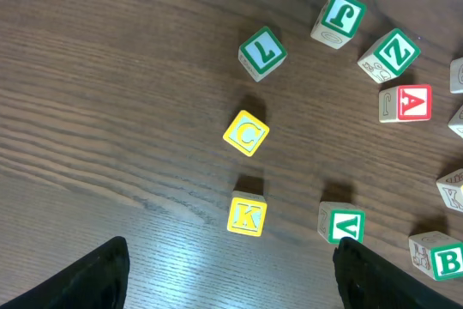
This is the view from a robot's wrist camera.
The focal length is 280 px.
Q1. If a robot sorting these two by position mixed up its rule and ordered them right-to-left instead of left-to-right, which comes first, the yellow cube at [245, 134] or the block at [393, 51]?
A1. the block

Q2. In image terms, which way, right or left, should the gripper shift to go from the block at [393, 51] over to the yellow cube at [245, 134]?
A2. left

